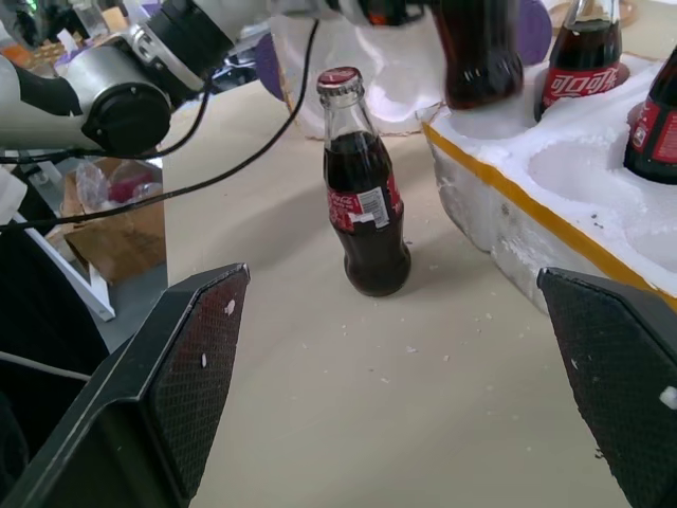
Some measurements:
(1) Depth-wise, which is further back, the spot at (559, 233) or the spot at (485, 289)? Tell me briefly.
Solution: I'd go with the spot at (485, 289).
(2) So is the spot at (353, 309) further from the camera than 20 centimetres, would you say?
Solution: Yes
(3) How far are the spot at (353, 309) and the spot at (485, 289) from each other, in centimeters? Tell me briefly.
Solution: About 10.6 centimetres.
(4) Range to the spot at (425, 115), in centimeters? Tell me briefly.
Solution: 35.7 centimetres or so.
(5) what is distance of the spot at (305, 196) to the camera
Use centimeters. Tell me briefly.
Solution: Approximately 48.0 centimetres.
